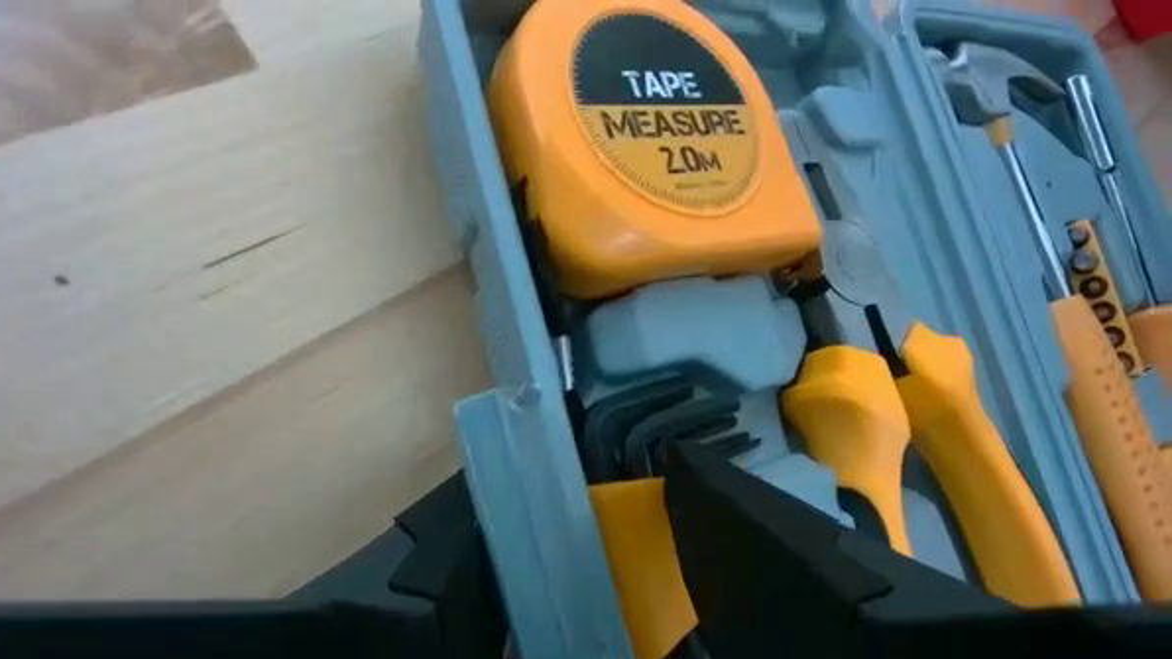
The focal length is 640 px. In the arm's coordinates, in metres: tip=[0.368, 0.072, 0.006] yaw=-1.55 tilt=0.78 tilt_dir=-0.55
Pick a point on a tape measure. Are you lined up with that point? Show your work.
Tape measure: at (661, 146)
Going straight down, the gripper lands at: (607, 470)
Offset right in the image: about -0.005 m, after correcting for the viewing angle (in raw pixels, the point is right of the landing spot)
Offset up in the image: about 0.047 m
Image right, in the arm's axes = (cos(yaw), sin(yaw)) = (cos(-1.55), sin(-1.55)) = (0.021, -1.000)
Image up, in the arm's axes = (-sin(yaw), cos(yaw)) = (1.000, 0.021)
Move = offset right * image right + offset up * image up = -0.005 * (0.021, -1.000) + 0.047 * (1.000, 0.021) = (0.047, 0.006) m
Target = tip + move = (0.368, 0.072) + (0.047, 0.006) = (0.415, 0.078) m
Length of the move = sqrt(0.047^2 + 0.006^2) = 0.047 m
Lined up (within 0.02 m)? 0.047 >= 0.02, so no
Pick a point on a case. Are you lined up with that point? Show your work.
Case: at (502, 473)
Going straight down, the gripper lands at: (607, 470)
Offset right in the image: about -0.027 m
Offset up in the image: about -0.003 m
Image right, in the arm's axes = (cos(yaw), sin(yaw)) = (cos(-1.55), sin(-1.55)) = (0.021, -1.000)
Image up, in the arm's axes = (-sin(yaw), cos(yaw)) = (1.000, 0.021)
Move = offset right * image right + offset up * image up = -0.027 * (0.021, -1.000) + (-0.003) * (1.000, 0.021) = (-0.004, 0.027) m
Target = tip + move = (0.368, 0.072) + (-0.004, 0.027) = (0.364, 0.099) m
Length of the move = sqrt((-0.004)^2 + 0.027^2) = 0.027 m
Lined up (within 0.02 m)? 0.027 >= 0.02, so no
